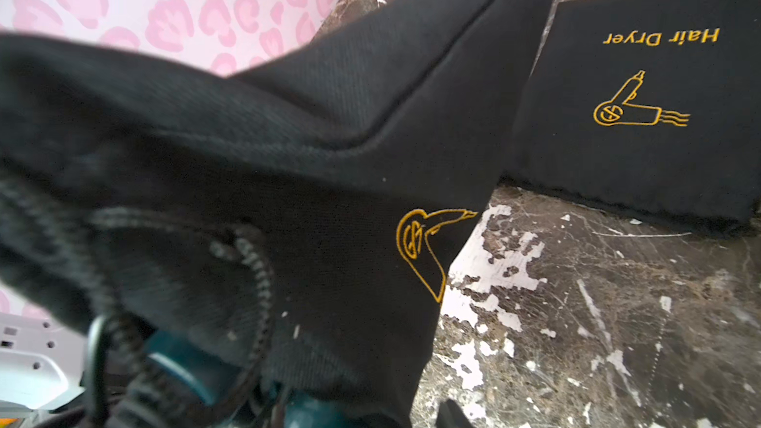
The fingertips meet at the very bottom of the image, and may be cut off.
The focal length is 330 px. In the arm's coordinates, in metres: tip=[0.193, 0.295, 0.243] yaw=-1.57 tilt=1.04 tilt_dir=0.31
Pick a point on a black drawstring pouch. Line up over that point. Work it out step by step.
Black drawstring pouch: at (657, 103)
Where the gripper would land: (386, 417)
Gap right in the image ≈ 0.200 m
Gap up in the image ≈ 0.252 m
Image right, in the arm's axes = (cos(yaw), sin(yaw)) = (cos(-1.57), sin(-1.57)) = (0.001, -1.000)
Image up, in the arm's axes = (-sin(yaw), cos(yaw)) = (1.000, 0.001)
Move = gap right × image right + gap up × image up = 0.200 × (0.001, -1.000) + 0.252 × (1.000, 0.001) = (0.252, -0.200) m
New position = tip + move = (0.193, 0.295) + (0.252, -0.200) = (0.445, 0.095) m
Distance to move = √(0.252² + (-0.200)²) = 0.322 m
Lined up to begin with (within 0.02 m)? 0.322 ≥ 0.02, so no
